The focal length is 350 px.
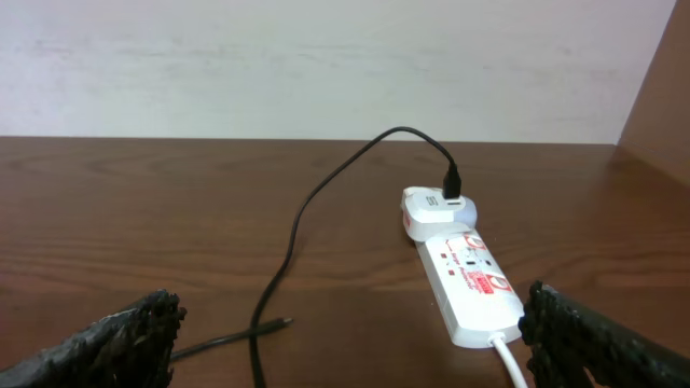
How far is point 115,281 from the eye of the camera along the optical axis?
0.320 metres

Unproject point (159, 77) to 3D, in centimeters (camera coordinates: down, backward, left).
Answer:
(-18.1, -54.7, 28.8)

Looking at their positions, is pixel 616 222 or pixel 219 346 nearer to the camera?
pixel 219 346

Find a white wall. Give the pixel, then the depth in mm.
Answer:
(323, 65), 555 mm

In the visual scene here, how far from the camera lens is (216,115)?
1.917ft

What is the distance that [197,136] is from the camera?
601 millimetres

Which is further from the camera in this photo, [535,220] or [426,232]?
[535,220]

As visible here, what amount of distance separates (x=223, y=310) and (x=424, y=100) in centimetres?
46.2

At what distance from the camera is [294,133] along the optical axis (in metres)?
0.610

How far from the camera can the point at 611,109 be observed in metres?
0.625

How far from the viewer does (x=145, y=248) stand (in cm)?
36.0

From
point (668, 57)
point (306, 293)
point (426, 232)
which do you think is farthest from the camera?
point (668, 57)

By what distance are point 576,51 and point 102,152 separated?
782 mm

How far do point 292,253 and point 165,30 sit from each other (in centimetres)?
39.9

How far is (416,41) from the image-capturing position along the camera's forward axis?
1.794 ft

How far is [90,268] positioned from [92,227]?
7.3cm

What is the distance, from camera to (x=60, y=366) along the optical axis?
0.061 m

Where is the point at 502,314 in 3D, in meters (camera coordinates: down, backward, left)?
(0.096, -0.272, -0.126)
